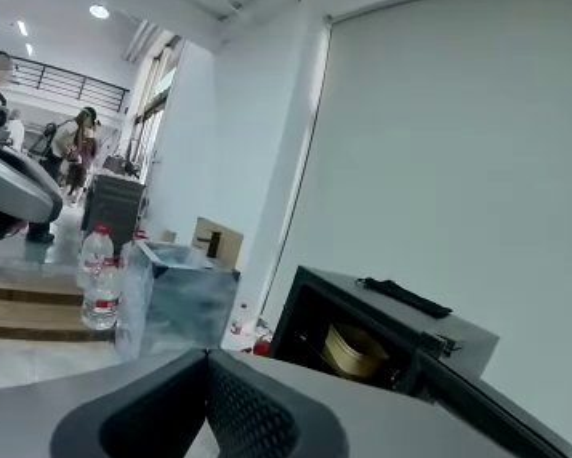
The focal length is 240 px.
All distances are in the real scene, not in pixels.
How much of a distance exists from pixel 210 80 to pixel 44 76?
18.150 ft

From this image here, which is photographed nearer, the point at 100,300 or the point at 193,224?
the point at 100,300

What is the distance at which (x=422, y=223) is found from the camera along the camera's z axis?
1.110 m

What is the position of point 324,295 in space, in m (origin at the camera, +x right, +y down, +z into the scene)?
(0.088, 0.145, 0.547)

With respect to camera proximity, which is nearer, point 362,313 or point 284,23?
point 362,313

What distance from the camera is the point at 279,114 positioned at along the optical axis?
4.639ft

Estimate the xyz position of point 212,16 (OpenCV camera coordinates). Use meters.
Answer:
(-0.543, -2.033, 1.825)

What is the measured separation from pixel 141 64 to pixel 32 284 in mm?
6045

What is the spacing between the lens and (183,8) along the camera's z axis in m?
1.603

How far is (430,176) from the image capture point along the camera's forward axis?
3.640ft

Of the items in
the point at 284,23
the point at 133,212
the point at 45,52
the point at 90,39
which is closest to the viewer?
the point at 284,23

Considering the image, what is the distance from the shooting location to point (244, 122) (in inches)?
63.87

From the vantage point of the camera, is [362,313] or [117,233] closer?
[362,313]

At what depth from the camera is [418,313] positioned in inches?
20.53

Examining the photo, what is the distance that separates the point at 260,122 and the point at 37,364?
2072 millimetres

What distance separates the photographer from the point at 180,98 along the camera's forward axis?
2481 millimetres

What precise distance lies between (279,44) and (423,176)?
1.254 m

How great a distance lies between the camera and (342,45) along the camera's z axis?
56.09 inches

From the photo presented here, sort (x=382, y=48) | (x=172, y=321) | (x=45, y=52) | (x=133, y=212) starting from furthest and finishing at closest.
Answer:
(x=45, y=52) → (x=133, y=212) → (x=382, y=48) → (x=172, y=321)

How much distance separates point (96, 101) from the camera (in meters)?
4.542

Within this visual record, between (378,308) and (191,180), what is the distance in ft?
6.336

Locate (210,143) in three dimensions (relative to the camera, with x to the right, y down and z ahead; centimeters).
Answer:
(-59.0, -71.8, 188.1)

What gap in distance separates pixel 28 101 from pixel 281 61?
6397mm
